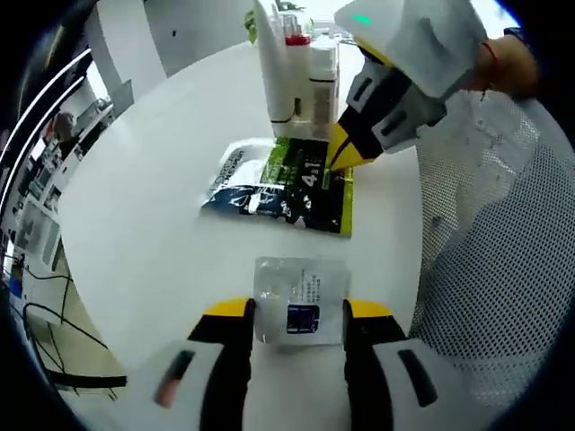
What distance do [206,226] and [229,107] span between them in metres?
0.26

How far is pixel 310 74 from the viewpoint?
160 millimetres

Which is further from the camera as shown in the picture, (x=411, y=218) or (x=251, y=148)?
(x=251, y=148)

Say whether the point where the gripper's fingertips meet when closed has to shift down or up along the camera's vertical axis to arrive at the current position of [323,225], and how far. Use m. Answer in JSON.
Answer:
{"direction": "up", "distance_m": 0.041}

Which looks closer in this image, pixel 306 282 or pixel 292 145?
pixel 306 282

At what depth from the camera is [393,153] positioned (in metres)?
0.13

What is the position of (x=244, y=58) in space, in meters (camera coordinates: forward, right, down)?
(0.579, -0.195, -0.660)

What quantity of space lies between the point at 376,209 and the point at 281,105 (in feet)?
0.49

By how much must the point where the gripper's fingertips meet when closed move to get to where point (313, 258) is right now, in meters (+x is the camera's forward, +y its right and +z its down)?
(0.030, 0.021, -0.015)

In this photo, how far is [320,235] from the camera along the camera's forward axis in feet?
0.54

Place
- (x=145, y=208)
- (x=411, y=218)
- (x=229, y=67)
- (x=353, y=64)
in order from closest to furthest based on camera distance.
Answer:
1. (x=411, y=218)
2. (x=145, y=208)
3. (x=353, y=64)
4. (x=229, y=67)

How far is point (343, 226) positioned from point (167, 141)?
1.100 feet

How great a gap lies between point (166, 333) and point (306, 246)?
16.1 centimetres

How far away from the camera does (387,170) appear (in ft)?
0.64

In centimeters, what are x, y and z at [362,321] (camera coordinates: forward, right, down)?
(7.7, 3.5, 5.1)

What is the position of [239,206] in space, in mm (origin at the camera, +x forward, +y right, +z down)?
(181, -50, -8)

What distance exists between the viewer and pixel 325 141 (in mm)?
217

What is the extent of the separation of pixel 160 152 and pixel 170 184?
0.357 ft

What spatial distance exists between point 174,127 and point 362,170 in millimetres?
361

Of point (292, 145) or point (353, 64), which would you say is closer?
point (292, 145)

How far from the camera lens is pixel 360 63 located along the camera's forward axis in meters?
0.44

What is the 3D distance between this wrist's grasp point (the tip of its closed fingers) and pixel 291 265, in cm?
1.7

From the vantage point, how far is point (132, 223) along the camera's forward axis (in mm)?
194

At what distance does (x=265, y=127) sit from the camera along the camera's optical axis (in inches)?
10.00

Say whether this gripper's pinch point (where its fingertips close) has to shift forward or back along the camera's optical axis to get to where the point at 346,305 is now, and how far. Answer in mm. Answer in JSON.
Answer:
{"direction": "back", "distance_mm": 24}

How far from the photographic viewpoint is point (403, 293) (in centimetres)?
13.1

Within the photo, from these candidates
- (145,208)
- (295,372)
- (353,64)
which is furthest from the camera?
(353,64)
